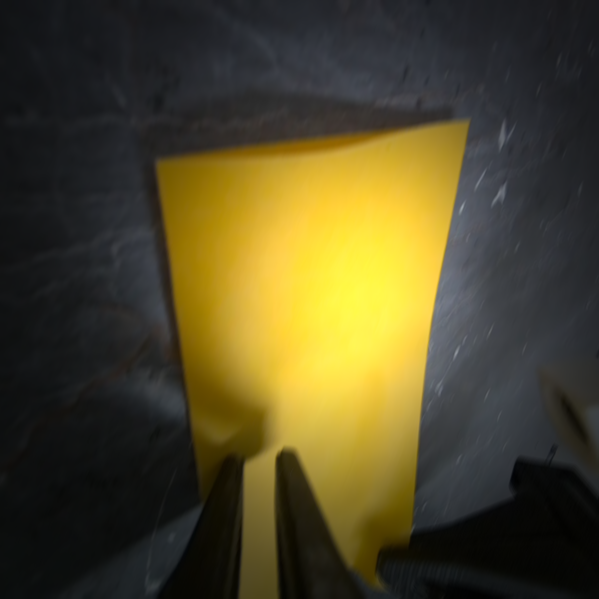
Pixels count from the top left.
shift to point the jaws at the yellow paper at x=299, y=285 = Right by 11 mm, then up by 49 mm.
